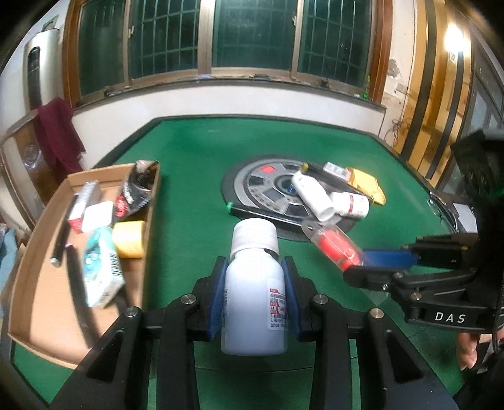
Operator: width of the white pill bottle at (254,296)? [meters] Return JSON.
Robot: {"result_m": 0.031}
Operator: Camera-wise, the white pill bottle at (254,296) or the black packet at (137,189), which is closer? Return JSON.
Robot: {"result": "white pill bottle"}
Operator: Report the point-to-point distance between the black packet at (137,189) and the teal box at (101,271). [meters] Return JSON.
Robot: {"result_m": 0.101}
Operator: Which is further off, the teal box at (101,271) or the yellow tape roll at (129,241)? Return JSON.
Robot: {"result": "yellow tape roll"}
